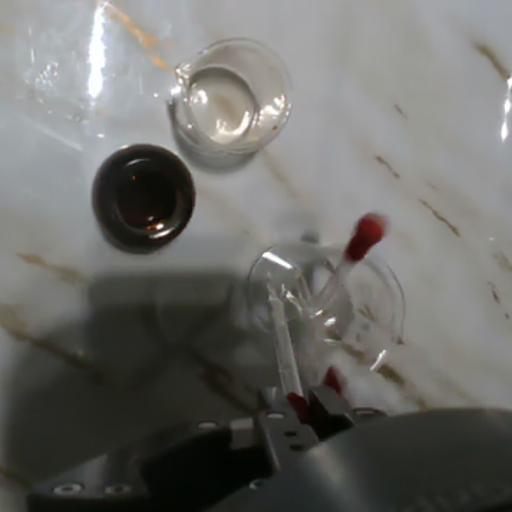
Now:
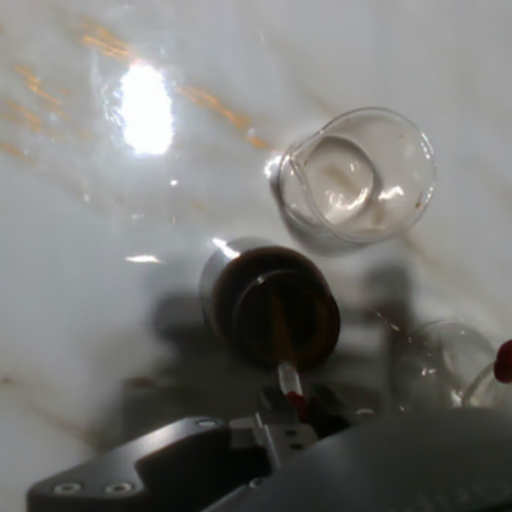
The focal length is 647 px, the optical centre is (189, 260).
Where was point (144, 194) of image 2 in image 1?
[54, 92]
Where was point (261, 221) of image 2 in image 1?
[155, 133]
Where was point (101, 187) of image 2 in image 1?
[16, 79]
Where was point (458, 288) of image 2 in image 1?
[311, 216]
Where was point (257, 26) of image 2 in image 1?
out of view
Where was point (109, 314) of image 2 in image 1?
[10, 195]
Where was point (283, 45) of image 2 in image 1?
out of view
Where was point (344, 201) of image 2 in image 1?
[227, 127]
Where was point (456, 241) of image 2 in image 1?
[315, 176]
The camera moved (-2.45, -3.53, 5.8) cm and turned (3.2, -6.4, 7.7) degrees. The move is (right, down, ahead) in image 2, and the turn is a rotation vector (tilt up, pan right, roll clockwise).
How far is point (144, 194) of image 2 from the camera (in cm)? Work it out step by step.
Same point in image 1: (54, 92)
Lens distortion: small
With the camera's turn undone = (54, 92) rotated by (-3.2, 6.4, -7.7) degrees = (111, 147)
Disparity in y = 147 - 194 = -47 px
Pixels from centre = 147 - 260 = -113 px
Depth = (focal length · move down - pixels from centre · move ahead) / disparity = (647 · (-3.53) - (-113) · 5.8) / (-47) = (-2283.91 - (-655.4)) / (-47) = -1628.51 / (-47) = 34.6 cm
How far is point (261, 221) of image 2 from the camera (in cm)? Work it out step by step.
Same point in image 1: (155, 133)
Lens distortion: small
With the camera's turn undone = (155, 133) rotated by (-3.2, 6.4, -7.7) degrees = (213, 171)
Disparity in y = 171 - 221 = -50 px
Pixels from centre = 171 - 260 = -89 px
Depth = (focal length · move down - pixels from centre · move ahead) / disparity = (647 · (-3.53) - (-89) · 5.8) / (-50) = (-2283.91 - (-516.2)) / (-50) = -1767.71 / (-50) = 35.4 cm
